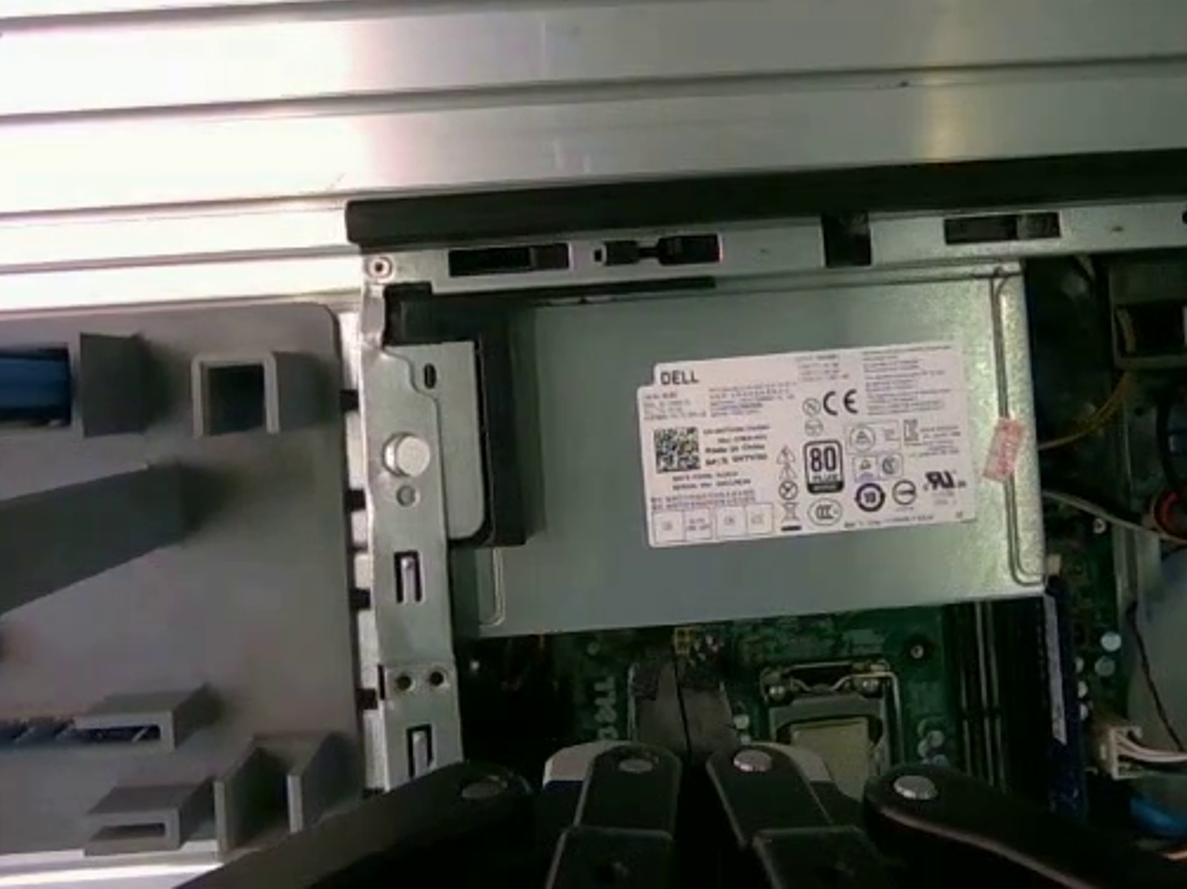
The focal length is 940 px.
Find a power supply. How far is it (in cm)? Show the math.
Pixel: (775, 451)
Edges: (532, 441), (1029, 404)
Size in pixels = √((1029 - 532)² + (441 - 404)²) = 498 px
True size ≈ 11.7 cm
Distance from the camera = focal length × true size / size in pixels = 940 × 11.7 / 498 = 22.1 cm
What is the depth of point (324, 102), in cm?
37.5
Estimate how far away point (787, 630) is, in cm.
35.6
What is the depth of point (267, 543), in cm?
36.5
